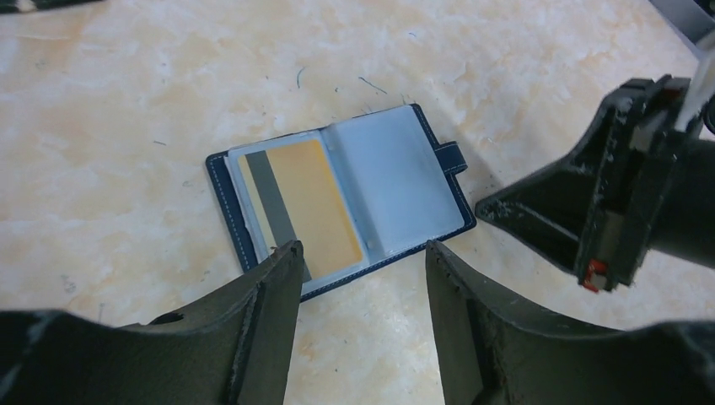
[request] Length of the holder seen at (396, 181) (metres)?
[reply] approx. 0.17 metres
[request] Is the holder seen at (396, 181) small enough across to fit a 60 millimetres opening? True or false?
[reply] false
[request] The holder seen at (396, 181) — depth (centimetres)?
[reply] approx. 24 centimetres
